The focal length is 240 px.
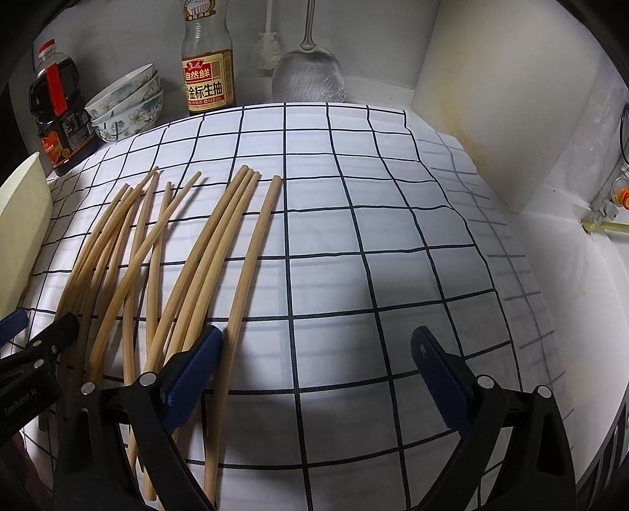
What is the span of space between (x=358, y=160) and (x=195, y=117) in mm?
194

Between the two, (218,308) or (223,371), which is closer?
(223,371)

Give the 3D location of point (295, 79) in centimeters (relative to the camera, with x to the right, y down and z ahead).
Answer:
(-2.5, -22.5, 22.4)

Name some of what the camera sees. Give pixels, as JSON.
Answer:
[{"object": "white counter", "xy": [570, 283]}, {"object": "white cutting board", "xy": [19, 229]}]

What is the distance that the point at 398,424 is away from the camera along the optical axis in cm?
9.7

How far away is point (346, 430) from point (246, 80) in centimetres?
41.9

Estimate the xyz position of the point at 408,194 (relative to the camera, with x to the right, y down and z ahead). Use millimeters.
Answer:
(78, -61, 186)

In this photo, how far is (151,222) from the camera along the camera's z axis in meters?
0.155

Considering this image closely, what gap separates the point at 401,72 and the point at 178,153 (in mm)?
367

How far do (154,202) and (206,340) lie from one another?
0.471ft

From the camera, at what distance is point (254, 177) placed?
184 millimetres

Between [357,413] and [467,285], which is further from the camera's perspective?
[467,285]

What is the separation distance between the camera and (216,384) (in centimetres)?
10.1

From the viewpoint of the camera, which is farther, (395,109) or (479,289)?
(395,109)

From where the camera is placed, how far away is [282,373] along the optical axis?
0.110 metres

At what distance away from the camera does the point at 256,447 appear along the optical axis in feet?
0.289

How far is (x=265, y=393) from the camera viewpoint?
0.104 m

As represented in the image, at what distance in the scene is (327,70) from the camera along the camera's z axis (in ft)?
0.734
